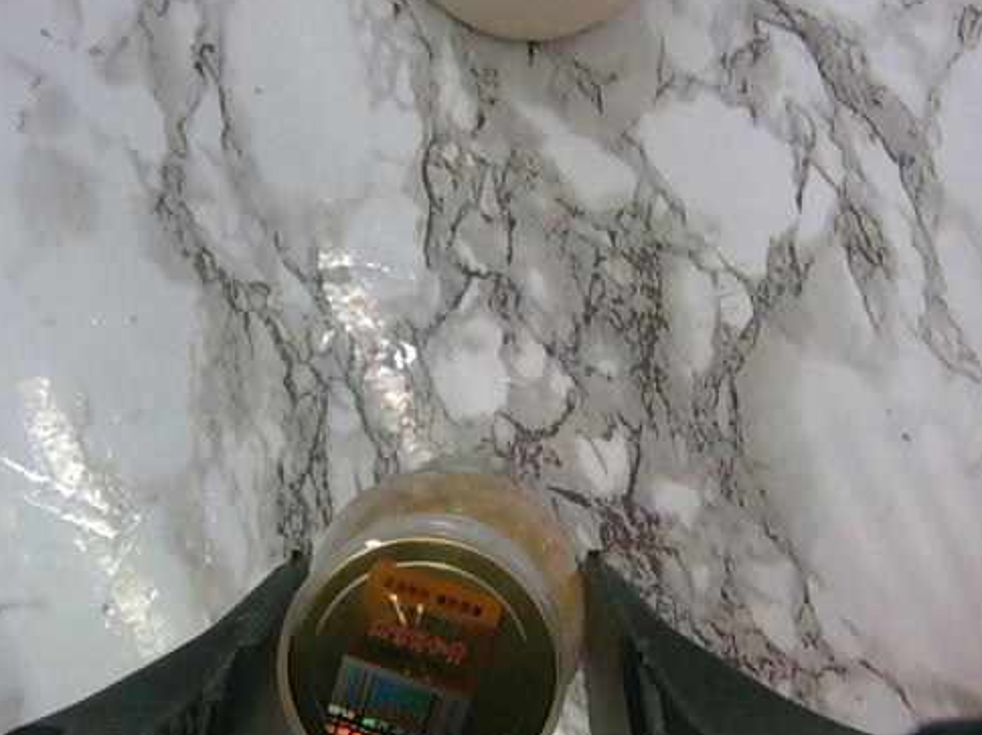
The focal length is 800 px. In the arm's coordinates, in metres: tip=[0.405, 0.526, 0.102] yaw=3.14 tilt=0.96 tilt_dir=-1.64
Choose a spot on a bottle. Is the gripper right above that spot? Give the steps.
Bottle: at (533, 27)
Going straight down, the gripper lands at: (450, 583)
Gap right in the picture ≈ 0.028 m
Gap up in the picture ≈ 0.151 m
Picture right, in the arm's axes = (cos(yaw), sin(yaw)) = (cos(3.14), sin(3.14)) = (-1.000, 0.002)
Picture up, in the arm's axes = (-sin(yaw), cos(yaw)) = (-0.002, -1.000)
Move = gap right * picture right + gap up * picture up = 0.028 * (-1.000, 0.002) + 0.151 * (-0.002, -1.000) = (-0.028, -0.151) m
New position = tip + move = (0.405, 0.526) + (-0.028, -0.151) = (0.377, 0.375) m
Length of the move = sqrt((-0.028)^2 + (-0.151)^2) = 0.154 m
Lined up (within 0.02 m)? 0.154 >= 0.02, so no
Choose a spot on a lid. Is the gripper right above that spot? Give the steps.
Lid: at (418, 650)
Going straight down, the gripper lands at: (450, 583)
Gap right in the picture ≈ -0.007 m
Gap up in the picture ≈ -0.008 m
Picture right, in the arm's axes = (cos(yaw), sin(yaw)) = (cos(3.14), sin(3.14)) = (-1.000, 0.002)
Picture up, in the arm's axes = (-sin(yaw), cos(yaw)) = (-0.002, -1.000)
Move = gap right * picture right + gap up * picture up = -0.007 * (-1.000, 0.002) + (-0.008) * (-0.002, -1.000) = (0.007, 0.008) m
New position = tip + move = (0.405, 0.526) + (0.007, 0.008) = (0.412, 0.534) m
Length of the move = sqrt(0.007^2 + 0.008^2) = 0.011 m
Lined up (within 0.02 m)? 0.011 < 0.02, so yes
